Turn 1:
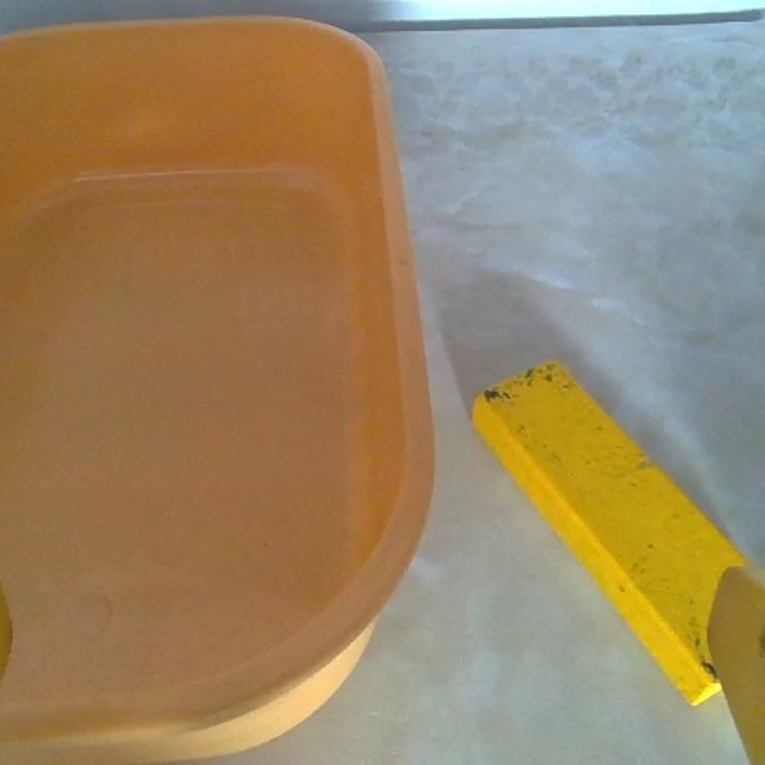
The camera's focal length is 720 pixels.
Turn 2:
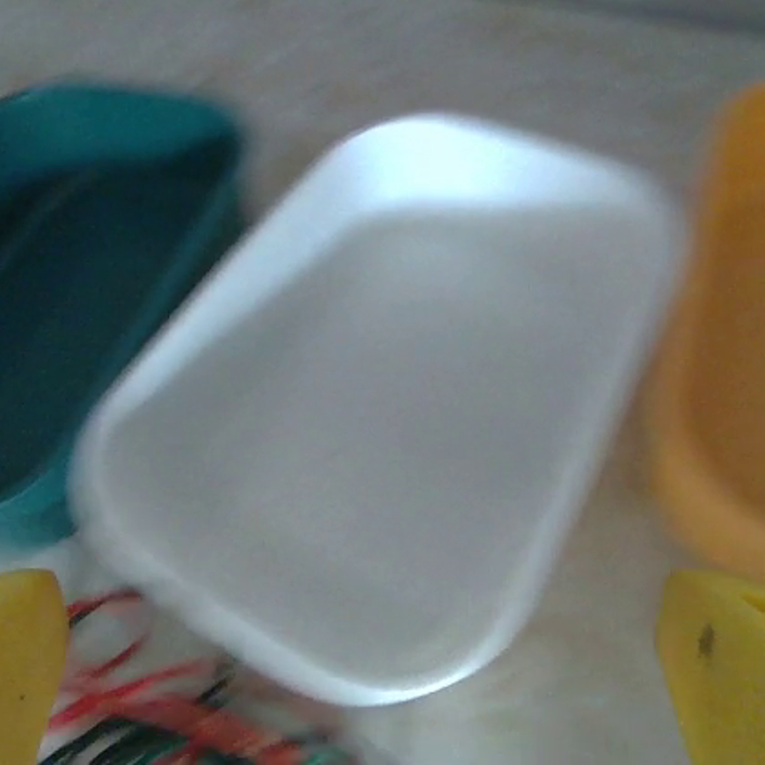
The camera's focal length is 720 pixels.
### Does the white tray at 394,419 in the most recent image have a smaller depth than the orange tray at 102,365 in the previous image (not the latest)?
nope

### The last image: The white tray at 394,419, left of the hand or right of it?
right

